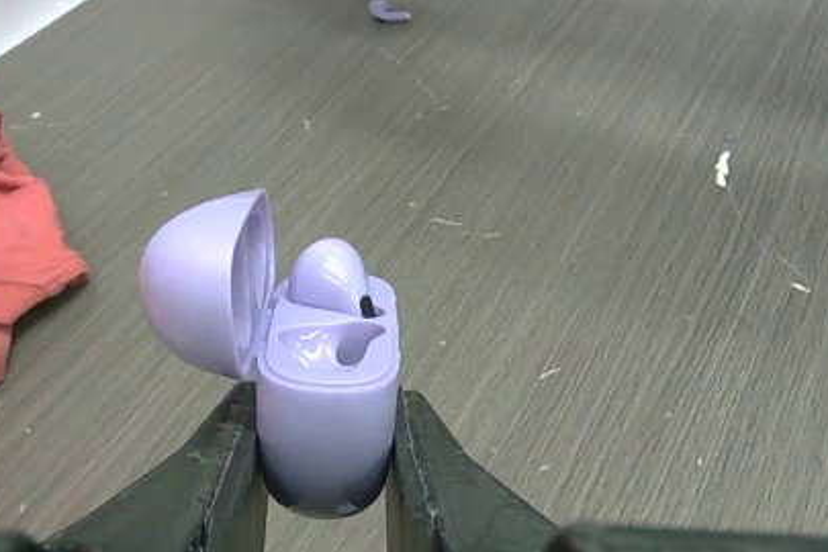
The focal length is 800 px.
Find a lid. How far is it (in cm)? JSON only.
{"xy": [211, 258], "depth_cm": 11.2}
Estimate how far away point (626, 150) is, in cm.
44.8
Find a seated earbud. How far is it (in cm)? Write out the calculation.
Location: (328, 277)
Edge pixels: (293, 268), (369, 281)
Size in pixels = √((369 − 293)² + (281 − 268)²) = 77 px
True size ≈ 1.3 cm
Distance from the camera = focal length × true size / size in pixels = 800 × 1.3 / 77 = 13.5 cm
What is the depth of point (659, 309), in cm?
36.5
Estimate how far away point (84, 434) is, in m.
0.367
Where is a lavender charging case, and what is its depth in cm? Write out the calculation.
Location: (324, 369)
Edge pixels: (199, 207), (386, 467)
Size in pixels = √((386 − 199)² + (467 − 207)²) = 320 px
True size ≈ 4.8 cm
Distance from the camera = focal length × true size / size in pixels = 800 × 4.8 / 320 = 12.0 cm
